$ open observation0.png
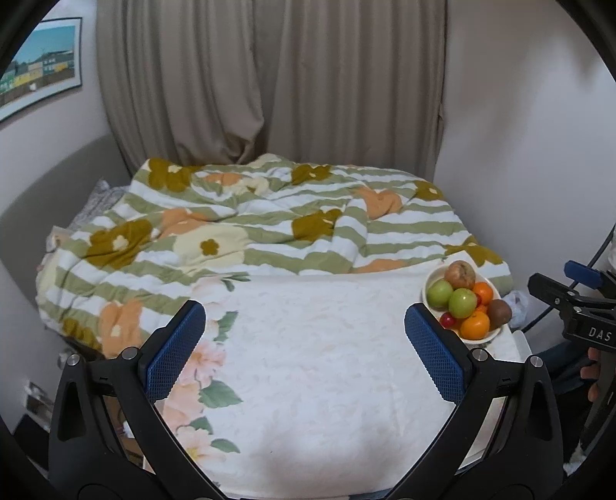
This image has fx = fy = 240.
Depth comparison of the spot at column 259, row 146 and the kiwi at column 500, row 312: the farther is the spot at column 259, row 146.
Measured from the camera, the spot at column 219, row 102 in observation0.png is 1081 millimeters away.
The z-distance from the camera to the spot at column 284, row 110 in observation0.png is 1233 millimeters.
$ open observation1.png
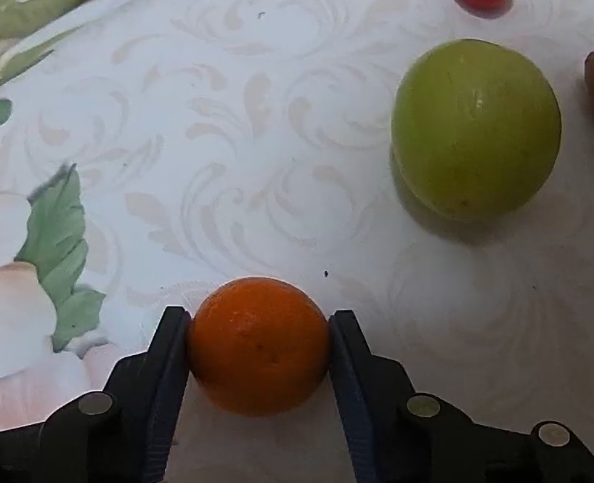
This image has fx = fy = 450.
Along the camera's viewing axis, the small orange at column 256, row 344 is 102 millimeters out.
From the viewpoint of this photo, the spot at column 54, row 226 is 148 millimeters away.
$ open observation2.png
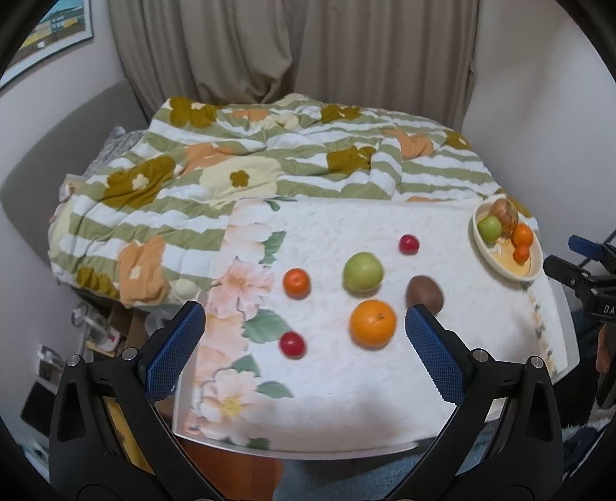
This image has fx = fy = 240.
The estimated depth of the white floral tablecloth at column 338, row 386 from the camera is 242 millimeters.
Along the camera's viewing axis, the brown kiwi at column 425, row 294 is 276 millimeters out.
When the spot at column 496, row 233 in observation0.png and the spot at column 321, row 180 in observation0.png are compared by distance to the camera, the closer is the spot at column 496, row 233 in observation0.png.
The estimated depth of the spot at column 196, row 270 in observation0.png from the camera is 729 millimeters.
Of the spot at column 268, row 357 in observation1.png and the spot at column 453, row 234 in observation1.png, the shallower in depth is the spot at column 268, row 357 in observation1.png.
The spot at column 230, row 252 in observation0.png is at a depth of 788 millimeters.
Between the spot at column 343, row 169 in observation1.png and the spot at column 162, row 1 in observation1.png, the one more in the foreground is the spot at column 343, row 169 in observation1.png.
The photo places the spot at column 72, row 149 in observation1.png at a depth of 160 millimeters.
